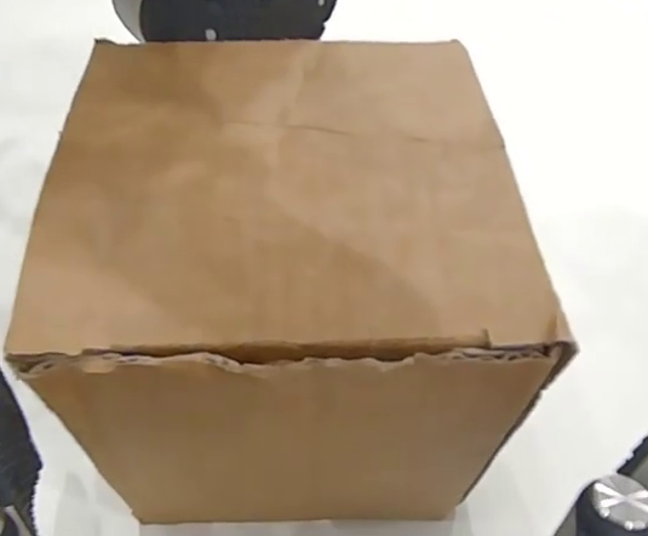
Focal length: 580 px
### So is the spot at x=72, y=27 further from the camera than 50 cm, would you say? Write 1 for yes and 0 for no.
0

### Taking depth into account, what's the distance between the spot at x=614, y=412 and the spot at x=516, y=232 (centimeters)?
10.3 cm

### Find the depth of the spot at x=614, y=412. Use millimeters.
Roughly 166 mm from the viewpoint.

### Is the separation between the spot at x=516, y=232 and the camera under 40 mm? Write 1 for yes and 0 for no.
0

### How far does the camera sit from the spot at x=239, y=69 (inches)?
The spot at x=239, y=69 sits about 4.7 in away.

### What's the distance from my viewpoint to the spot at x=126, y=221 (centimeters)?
9.2 cm from the camera.

